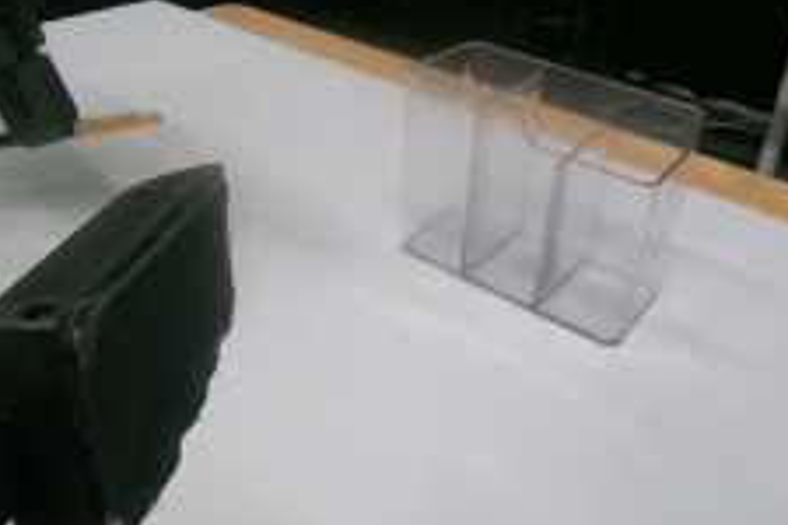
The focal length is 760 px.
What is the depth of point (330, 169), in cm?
47.8
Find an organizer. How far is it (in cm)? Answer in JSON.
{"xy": [569, 239], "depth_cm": 33.8}
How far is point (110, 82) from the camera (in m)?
0.569
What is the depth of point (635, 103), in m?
0.357
